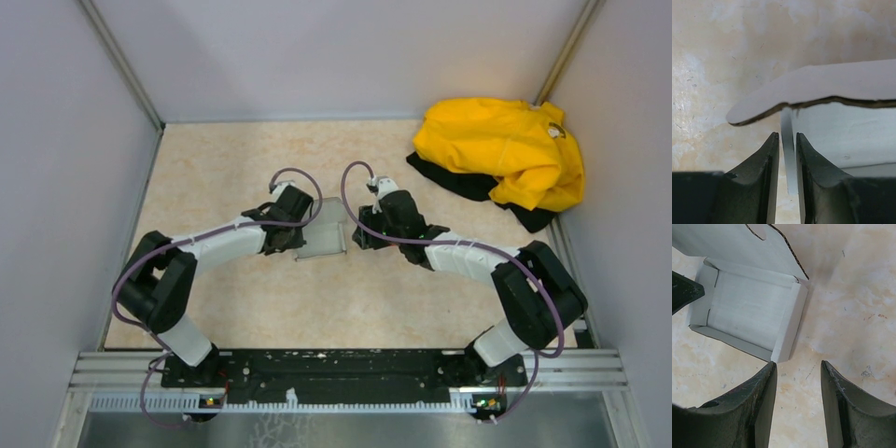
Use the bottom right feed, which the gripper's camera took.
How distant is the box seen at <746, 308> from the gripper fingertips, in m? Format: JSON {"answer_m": 0.12}
